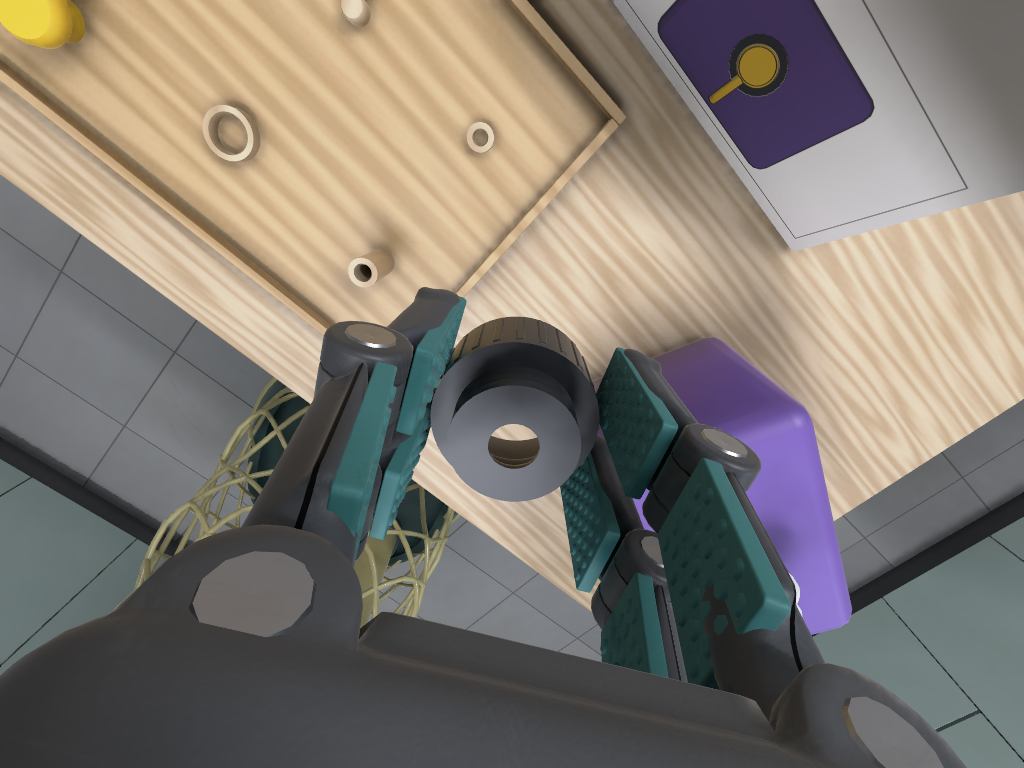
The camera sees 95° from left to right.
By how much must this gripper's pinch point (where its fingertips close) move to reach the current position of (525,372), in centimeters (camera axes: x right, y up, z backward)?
(0.3, 1.4, 0.9)

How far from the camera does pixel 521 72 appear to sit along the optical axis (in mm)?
268

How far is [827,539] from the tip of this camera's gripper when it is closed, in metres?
0.22

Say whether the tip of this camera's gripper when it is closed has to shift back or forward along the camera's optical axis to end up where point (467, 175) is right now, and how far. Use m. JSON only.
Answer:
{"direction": "forward", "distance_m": 0.161}

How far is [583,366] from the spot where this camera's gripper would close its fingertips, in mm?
26

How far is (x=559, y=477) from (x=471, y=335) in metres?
0.05

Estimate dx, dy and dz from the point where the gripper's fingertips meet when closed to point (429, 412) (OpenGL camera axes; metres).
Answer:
(-0.024, 0.003, -0.002)

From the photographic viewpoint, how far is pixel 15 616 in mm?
1045

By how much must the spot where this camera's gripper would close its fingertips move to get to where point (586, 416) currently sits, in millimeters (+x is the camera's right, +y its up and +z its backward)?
(20, 2, 0)

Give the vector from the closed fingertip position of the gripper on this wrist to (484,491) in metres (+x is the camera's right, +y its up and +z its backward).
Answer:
(-0.008, -0.017, 0.004)

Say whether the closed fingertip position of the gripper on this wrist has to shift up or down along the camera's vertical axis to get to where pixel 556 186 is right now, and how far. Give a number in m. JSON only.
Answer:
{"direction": "up", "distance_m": 0.130}

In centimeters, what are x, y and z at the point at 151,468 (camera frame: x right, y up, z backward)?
(-104.2, -24.4, -135.3)

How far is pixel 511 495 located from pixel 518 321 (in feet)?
0.16

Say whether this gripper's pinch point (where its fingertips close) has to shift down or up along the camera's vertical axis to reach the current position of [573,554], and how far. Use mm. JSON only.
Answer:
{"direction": "down", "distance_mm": 34}

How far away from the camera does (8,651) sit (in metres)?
1.00

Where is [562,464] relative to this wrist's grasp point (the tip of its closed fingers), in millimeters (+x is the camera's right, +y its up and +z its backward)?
(12, -10, 8)

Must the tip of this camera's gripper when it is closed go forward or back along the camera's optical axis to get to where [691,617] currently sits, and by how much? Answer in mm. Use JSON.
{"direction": "back", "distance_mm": 58}

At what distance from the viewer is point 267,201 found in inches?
11.73

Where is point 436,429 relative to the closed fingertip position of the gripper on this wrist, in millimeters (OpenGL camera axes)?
(-22, -2, -3)

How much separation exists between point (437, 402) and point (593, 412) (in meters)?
0.04
